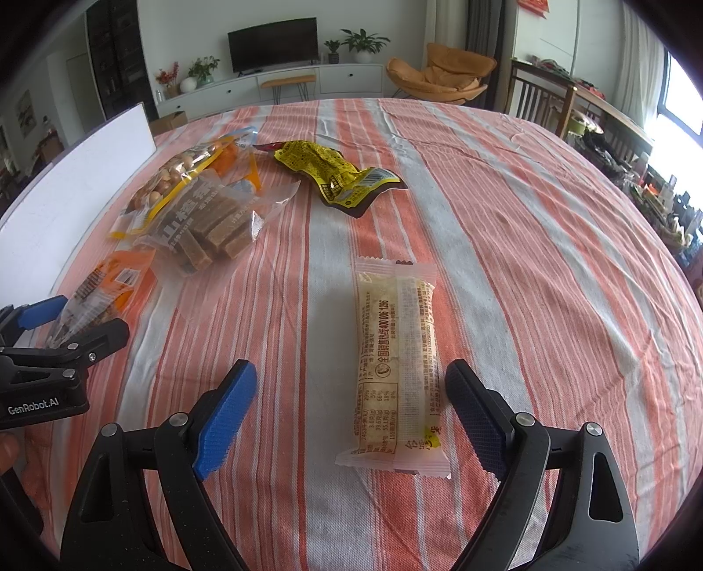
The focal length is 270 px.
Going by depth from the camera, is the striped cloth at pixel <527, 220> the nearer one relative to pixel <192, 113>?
yes
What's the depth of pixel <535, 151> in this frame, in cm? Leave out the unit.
29.1
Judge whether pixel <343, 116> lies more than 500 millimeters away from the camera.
no
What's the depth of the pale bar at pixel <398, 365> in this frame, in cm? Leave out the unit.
10.1
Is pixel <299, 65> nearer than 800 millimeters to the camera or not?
no
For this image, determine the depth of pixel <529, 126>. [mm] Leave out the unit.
396
